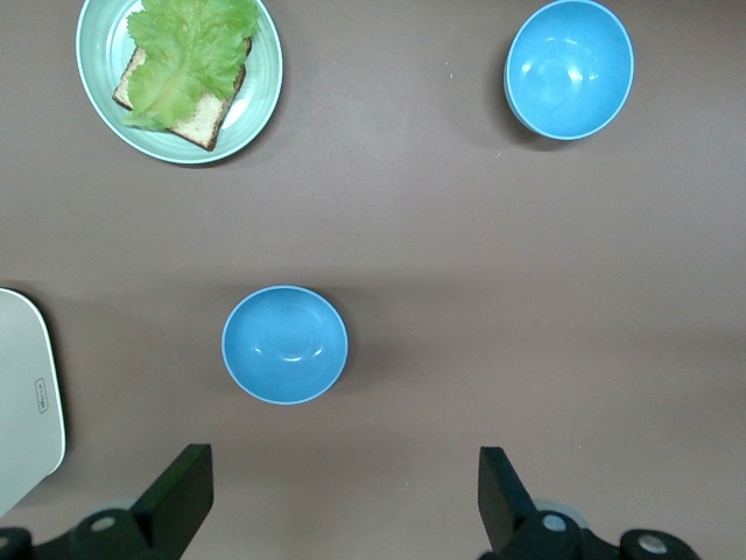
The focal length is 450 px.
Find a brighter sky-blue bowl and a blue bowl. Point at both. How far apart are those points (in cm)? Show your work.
Brighter sky-blue bowl: pixel (569, 70), depth ≈ 49.0 cm
Blue bowl: pixel (284, 344), depth ≈ 52.9 cm
Gap in the image plane ≈ 44.0 cm
Depth gap = 52.9 - 49.0 = 3.9 cm
Total distance = √(gap in the image plane² + depth gap²) = √(44.0² + 3.9²) = 44.2 cm
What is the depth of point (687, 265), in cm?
55.8
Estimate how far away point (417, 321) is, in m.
0.547
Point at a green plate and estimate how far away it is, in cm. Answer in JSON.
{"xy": [264, 88], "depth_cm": 47.1}
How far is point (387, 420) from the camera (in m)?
0.571
